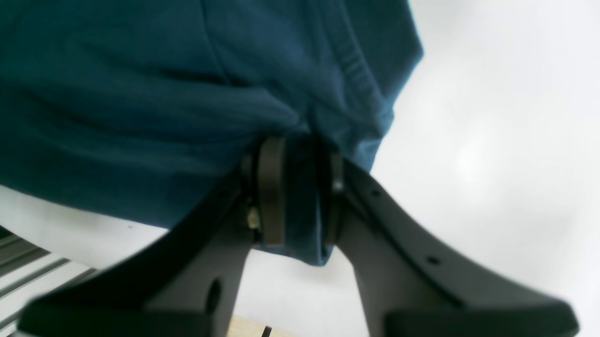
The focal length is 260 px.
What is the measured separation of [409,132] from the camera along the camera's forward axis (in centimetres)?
12.4

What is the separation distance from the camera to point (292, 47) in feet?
0.34

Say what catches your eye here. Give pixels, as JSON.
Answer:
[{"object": "T-shirt", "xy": [141, 93]}]

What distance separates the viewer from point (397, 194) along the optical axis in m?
0.13

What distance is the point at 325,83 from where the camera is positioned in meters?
0.10

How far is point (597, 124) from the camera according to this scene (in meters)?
0.11

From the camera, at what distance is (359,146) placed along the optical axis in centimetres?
11.0

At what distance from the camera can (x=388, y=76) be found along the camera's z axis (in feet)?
0.34

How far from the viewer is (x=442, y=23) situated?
0.366 ft
